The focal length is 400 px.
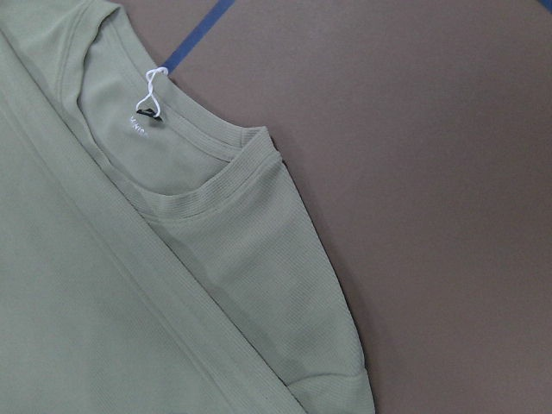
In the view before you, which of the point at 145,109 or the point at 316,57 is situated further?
the point at 145,109

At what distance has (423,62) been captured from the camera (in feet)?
0.829

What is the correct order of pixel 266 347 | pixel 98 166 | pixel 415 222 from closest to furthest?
1. pixel 415 222
2. pixel 266 347
3. pixel 98 166

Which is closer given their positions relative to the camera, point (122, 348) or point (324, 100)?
point (324, 100)

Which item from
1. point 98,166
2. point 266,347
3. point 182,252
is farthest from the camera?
point 98,166

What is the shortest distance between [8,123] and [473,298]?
1.271 ft

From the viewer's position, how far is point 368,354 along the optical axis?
254mm

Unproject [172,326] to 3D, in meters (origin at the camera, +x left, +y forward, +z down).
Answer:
(0.076, 0.290, 0.088)

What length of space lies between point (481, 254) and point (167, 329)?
0.218 metres

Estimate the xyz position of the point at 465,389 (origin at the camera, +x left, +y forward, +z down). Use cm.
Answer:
(-11.2, 23.8, 11.0)

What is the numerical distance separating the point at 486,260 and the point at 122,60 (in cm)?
29.6

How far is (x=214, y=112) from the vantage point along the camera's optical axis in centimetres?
29.1

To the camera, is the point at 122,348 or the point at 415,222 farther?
the point at 122,348

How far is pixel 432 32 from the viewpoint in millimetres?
252

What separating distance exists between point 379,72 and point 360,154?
0.055 metres

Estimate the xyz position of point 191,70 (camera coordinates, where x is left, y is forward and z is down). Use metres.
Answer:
(0.064, 0.298, -0.101)

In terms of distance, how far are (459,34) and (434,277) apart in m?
0.151

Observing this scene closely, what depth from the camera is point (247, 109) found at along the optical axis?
0.285 m

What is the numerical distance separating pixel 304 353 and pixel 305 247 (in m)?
0.070

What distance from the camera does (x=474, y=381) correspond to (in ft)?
0.776

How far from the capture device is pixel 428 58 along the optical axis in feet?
0.827

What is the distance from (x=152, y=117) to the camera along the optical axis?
30.2 centimetres

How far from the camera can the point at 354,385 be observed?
0.253 meters
